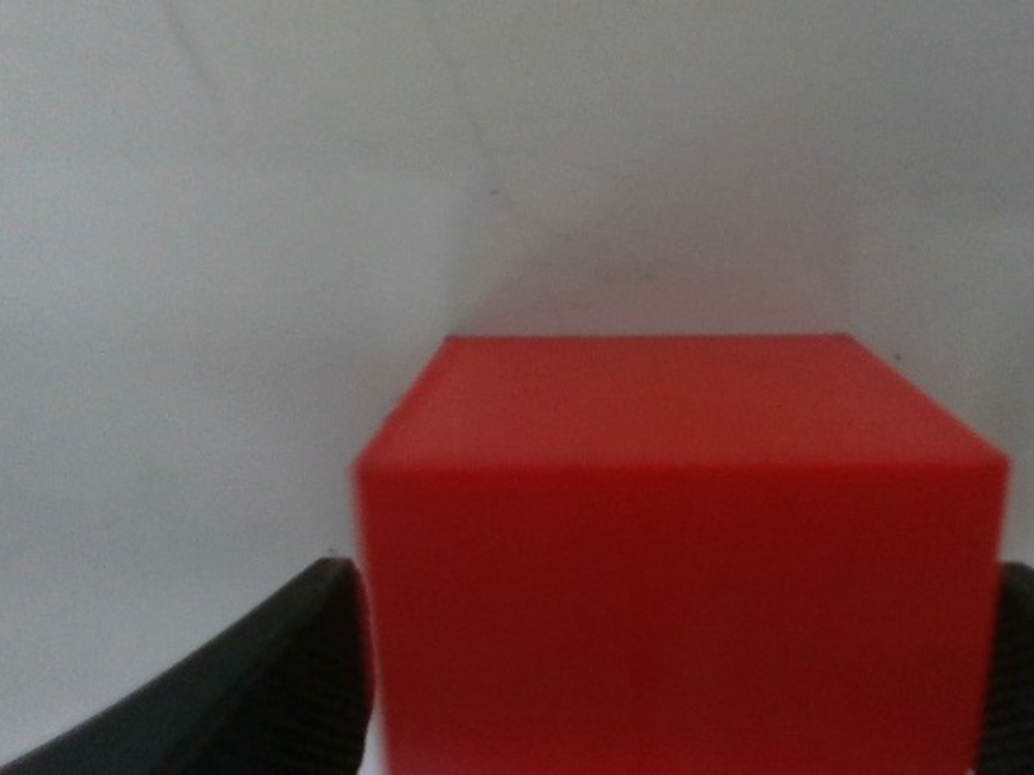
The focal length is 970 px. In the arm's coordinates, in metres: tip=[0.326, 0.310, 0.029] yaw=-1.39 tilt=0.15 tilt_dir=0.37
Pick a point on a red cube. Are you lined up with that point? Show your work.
Red cube: at (683, 515)
Going straight down, the gripper lands at: (664, 644)
Gap right in the picture ≈ 0.001 m
Gap up in the picture ≈ 0.026 m
Picture right, in the arm's axes = (cos(yaw), sin(yaw)) = (cos(-1.39), sin(-1.39)) = (0.180, -0.984)
Picture up, in the arm's axes = (-sin(yaw), cos(yaw)) = (0.984, 0.180)
Move = gap right * picture right + gap up * picture up = 0.001 * (0.180, -0.984) + 0.026 * (0.984, 0.180) = (0.026, 0.004) m
Goal = tip + move = (0.326, 0.310) + (0.026, 0.004) = (0.352, 0.314) m
Distance to move = sqrt(0.026^2 + 0.004^2) = 0.026 m
Lined up (within 0.02 m)? 0.026 >= 0.02, so no
